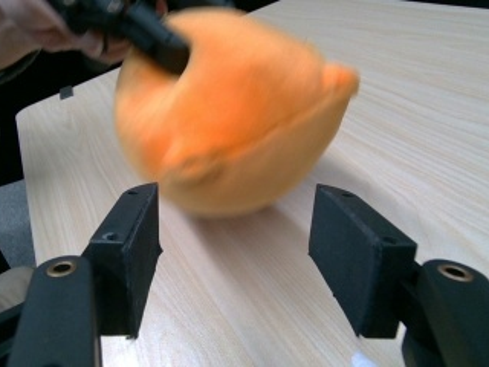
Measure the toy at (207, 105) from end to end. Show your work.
Actual span ≈ 11.9 cm
Opposite edges: (125, 60), (314, 164)
Span in pixels = sqrt((314 - 125)^2 + (164 - 60)^2) = 216 px
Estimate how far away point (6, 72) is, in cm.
29.1
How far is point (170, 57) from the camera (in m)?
0.170
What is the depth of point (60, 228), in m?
0.296
